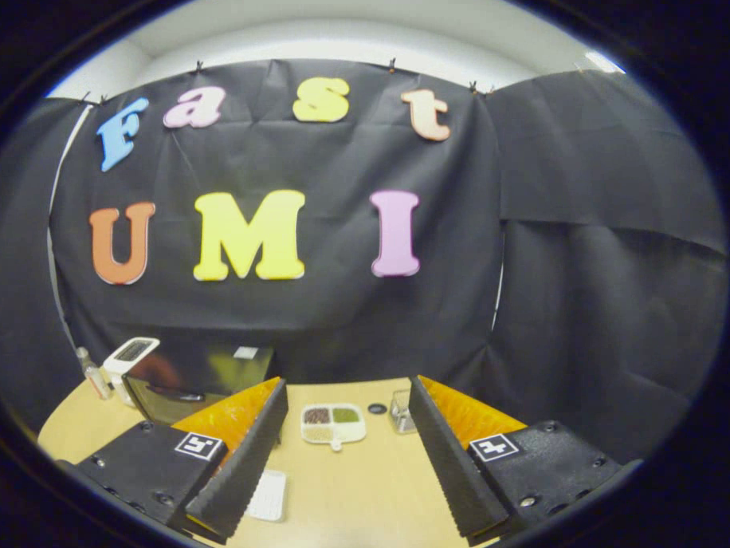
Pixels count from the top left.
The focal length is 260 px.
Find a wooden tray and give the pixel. I can't answer that: there isn't a wooden tray in the photo.
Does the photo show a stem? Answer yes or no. No
whats closer to the camera the dark toaster oven or the point at (301, 439) The dark toaster oven
